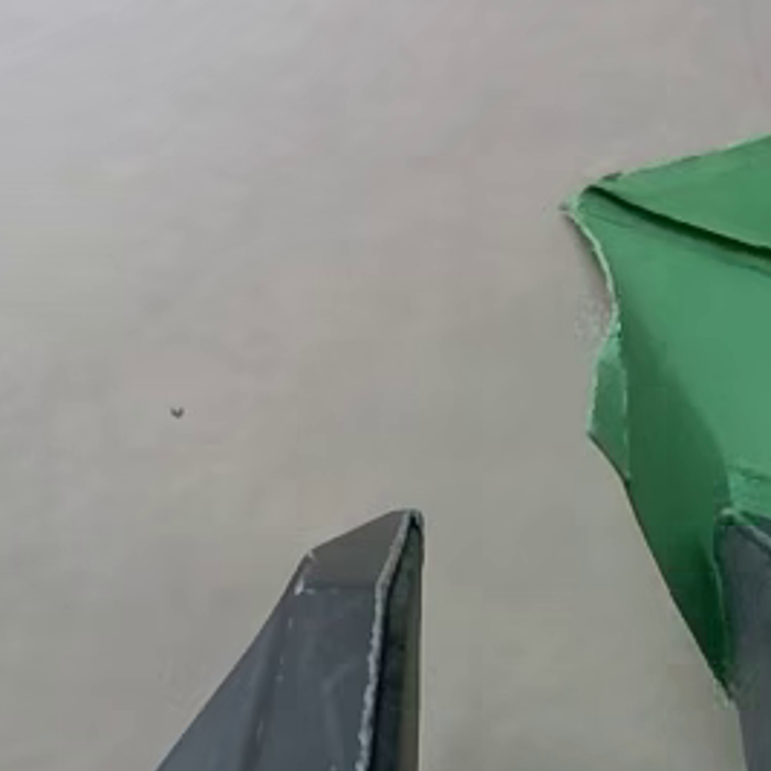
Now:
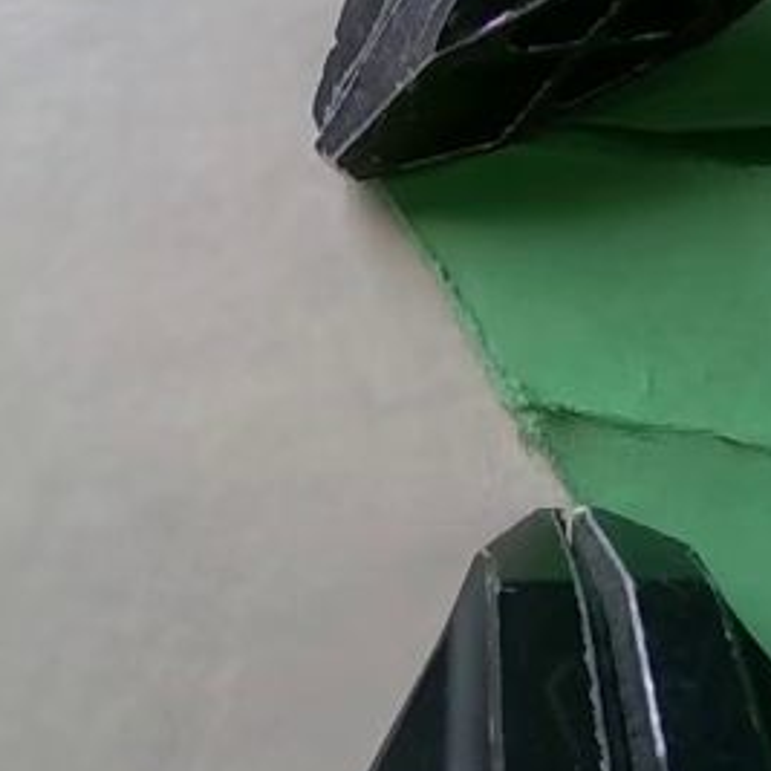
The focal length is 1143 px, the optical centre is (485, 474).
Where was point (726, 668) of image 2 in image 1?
on the gripper
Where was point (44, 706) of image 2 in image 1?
hidden
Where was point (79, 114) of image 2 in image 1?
[444, 243]
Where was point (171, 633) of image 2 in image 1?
[484, 699]
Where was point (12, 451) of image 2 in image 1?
[362, 514]
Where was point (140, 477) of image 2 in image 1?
[469, 560]
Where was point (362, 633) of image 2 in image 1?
[647, 734]
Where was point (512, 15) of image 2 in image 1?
moved
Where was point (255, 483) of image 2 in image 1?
[567, 586]
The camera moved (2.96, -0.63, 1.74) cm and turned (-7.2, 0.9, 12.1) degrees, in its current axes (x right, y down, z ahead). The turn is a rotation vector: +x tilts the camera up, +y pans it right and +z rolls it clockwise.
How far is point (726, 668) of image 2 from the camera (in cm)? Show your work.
In image 1: it moves with the camera, so can't triangulate
Depth: about 7.0 cm
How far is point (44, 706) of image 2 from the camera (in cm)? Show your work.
In image 1: hidden, so can't triangulate
Depth: about 9.9 cm
